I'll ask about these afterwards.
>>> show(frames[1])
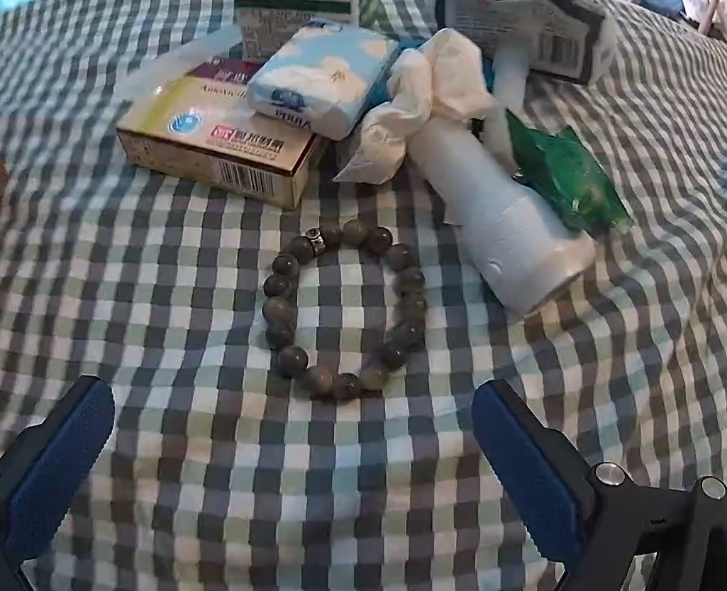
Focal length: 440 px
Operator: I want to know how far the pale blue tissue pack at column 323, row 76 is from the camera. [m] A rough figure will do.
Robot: approximately 0.18 m
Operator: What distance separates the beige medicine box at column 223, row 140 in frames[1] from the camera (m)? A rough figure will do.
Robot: approximately 0.19 m
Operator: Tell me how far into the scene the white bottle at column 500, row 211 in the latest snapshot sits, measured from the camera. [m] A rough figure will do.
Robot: approximately 0.17 m
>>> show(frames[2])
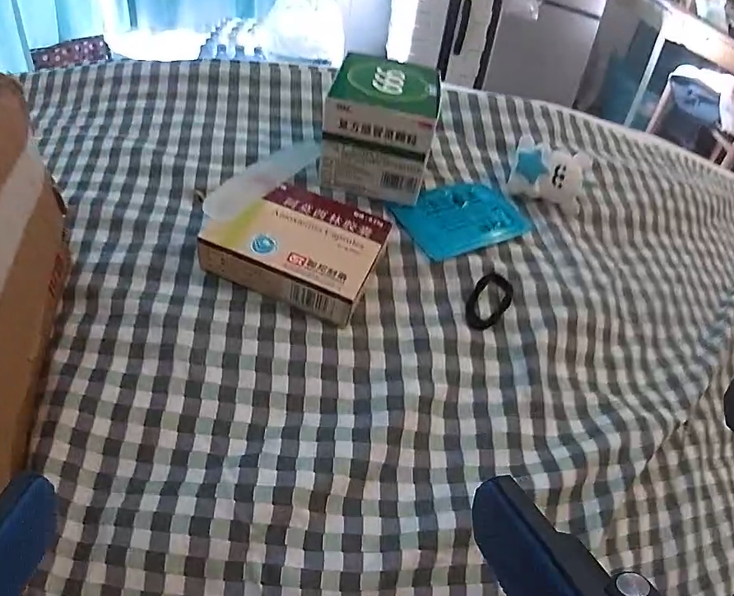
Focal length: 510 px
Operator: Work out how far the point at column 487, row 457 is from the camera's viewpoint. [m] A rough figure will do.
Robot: approximately 0.27 m
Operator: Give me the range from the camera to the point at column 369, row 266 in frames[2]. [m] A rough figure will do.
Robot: approximately 0.31 m
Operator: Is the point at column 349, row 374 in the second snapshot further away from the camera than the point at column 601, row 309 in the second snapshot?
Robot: no
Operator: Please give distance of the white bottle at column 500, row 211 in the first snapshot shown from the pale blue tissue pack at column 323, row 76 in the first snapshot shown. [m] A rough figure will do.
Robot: approximately 0.10 m
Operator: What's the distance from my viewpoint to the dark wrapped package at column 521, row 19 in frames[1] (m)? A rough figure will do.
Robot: approximately 0.23 m
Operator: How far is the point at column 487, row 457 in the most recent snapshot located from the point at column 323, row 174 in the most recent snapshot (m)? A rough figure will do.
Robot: approximately 0.23 m
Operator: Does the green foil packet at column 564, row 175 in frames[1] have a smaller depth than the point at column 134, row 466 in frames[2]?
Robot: yes
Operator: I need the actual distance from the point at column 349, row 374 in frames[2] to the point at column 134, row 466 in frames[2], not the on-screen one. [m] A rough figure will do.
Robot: approximately 0.13 m
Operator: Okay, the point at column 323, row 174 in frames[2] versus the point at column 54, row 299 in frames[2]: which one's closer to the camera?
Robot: the point at column 54, row 299 in frames[2]
